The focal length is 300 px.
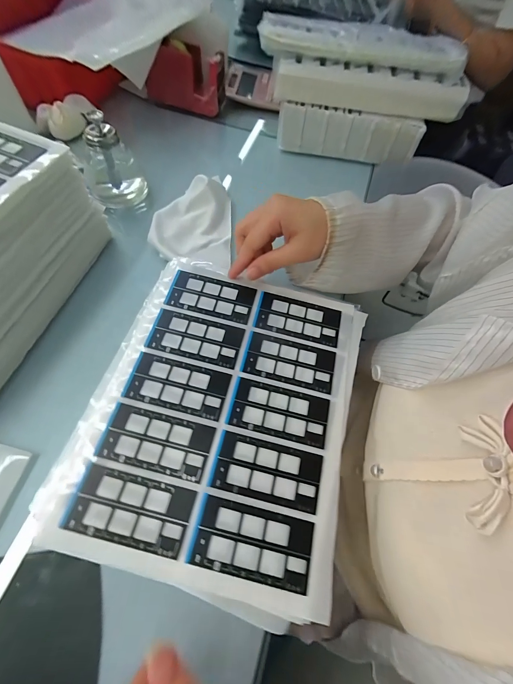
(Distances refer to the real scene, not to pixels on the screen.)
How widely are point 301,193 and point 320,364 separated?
437 millimetres

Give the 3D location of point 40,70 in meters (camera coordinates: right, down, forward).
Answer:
(-0.318, -0.400, 0.439)

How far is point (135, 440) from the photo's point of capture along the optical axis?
0.249 meters

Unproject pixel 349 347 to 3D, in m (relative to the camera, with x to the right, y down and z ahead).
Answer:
(0.097, 0.005, 0.309)

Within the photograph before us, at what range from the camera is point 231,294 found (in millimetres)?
321

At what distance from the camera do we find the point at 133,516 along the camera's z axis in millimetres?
224

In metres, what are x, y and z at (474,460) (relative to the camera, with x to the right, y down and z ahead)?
(0.153, 0.083, 0.210)

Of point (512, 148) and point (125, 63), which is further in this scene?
point (512, 148)

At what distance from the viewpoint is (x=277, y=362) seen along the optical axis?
0.293 meters

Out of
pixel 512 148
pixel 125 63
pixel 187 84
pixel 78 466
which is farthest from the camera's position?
pixel 512 148

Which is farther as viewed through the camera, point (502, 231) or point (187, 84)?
point (187, 84)

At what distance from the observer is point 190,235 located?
15.49 inches

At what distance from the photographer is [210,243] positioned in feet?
1.302

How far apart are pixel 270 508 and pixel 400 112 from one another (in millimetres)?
555

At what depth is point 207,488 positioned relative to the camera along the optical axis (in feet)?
0.780

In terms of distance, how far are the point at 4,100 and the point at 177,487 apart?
0.560 metres

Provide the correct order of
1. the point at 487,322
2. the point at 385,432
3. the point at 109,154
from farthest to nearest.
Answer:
1. the point at 109,154
2. the point at 385,432
3. the point at 487,322

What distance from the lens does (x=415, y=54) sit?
40.5 centimetres

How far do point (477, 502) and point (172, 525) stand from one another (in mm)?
213

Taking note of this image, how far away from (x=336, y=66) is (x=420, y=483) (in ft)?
1.719

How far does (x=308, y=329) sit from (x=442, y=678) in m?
0.267

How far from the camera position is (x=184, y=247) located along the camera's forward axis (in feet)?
1.286

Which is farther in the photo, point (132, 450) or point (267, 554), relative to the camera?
point (132, 450)
